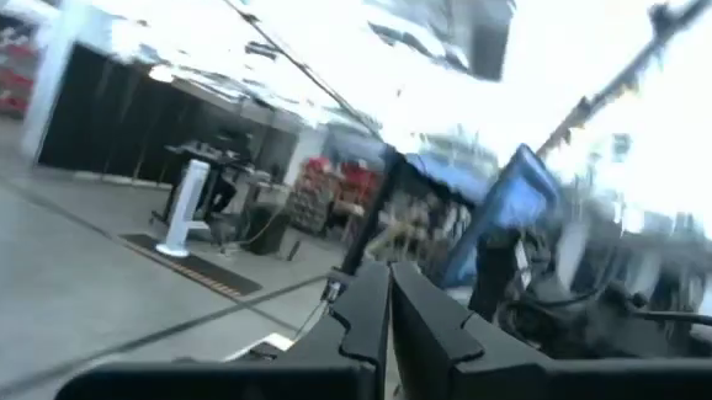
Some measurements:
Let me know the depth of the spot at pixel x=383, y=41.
381.3cm, roughly.

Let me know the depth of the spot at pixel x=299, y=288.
377.4cm, roughly.

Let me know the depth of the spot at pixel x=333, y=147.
463.8cm, roughly.

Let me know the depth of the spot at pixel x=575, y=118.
337.6cm, roughly.

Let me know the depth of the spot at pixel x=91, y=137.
444.8cm, roughly.

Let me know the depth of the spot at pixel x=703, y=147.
318.7cm, roughly.

